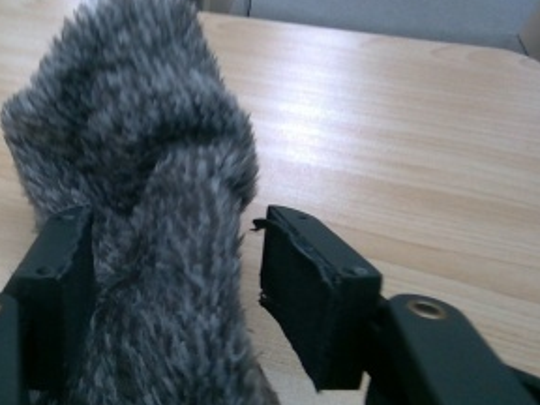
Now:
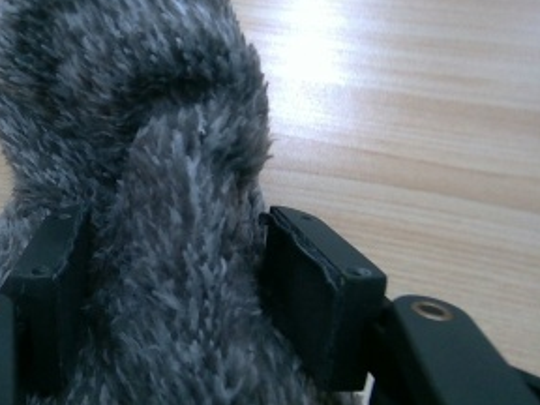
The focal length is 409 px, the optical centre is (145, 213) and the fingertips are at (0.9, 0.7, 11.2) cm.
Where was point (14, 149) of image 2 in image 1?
[38, 189]
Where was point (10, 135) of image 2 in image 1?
[35, 178]
